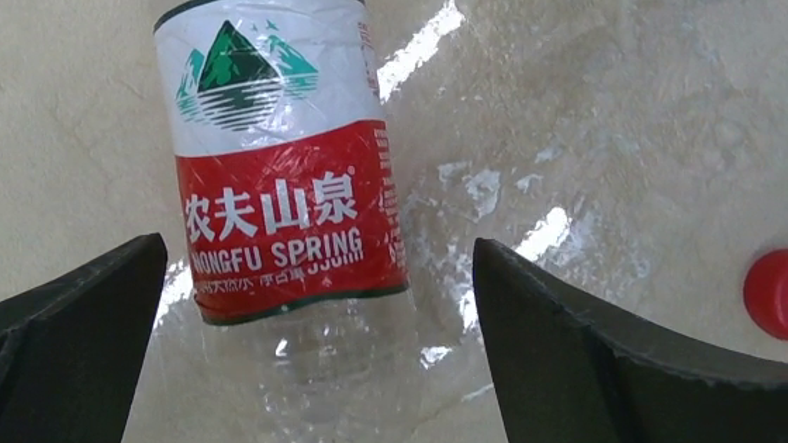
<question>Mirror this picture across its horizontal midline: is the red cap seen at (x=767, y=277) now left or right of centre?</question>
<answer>Right</answer>
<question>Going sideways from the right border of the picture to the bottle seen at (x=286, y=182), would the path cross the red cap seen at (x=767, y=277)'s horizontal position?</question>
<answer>Yes</answer>
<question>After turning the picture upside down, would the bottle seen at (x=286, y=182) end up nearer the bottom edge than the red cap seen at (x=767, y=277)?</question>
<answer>Yes</answer>
